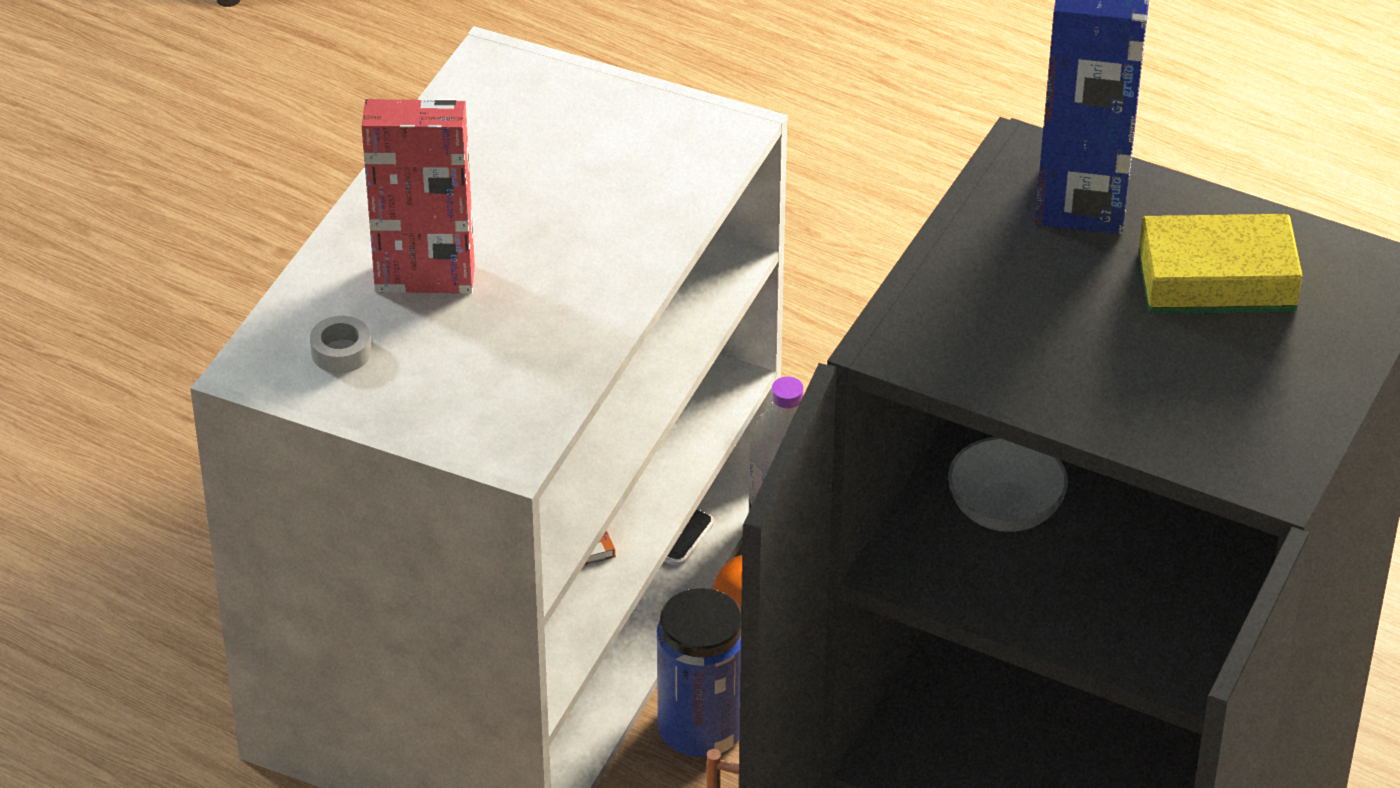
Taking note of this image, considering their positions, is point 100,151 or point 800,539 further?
point 100,151

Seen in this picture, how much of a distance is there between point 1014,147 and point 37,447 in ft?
4.03

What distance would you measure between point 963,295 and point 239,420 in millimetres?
655

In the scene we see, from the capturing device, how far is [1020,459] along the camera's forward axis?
2.94 m

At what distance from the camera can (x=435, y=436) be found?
3001 millimetres

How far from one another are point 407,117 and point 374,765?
0.63 m

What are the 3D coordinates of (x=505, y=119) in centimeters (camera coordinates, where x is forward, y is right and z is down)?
(329.3, -17.6, -24.8)

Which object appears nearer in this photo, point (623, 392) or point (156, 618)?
point (623, 392)

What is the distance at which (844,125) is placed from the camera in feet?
13.22

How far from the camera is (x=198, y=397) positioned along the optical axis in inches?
119.84

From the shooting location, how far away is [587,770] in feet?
10.98

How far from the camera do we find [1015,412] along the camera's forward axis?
2670 millimetres

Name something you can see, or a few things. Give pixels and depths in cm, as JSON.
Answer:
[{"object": "jar", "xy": [699, 672], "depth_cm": 328.6}]

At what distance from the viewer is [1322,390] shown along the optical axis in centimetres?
268.7

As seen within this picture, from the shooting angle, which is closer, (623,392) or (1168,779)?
(1168,779)

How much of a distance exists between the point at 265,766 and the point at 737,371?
0.59 m

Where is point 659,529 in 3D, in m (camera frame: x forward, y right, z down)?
(3.353, -0.037, 0.125)

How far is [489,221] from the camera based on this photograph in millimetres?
3193
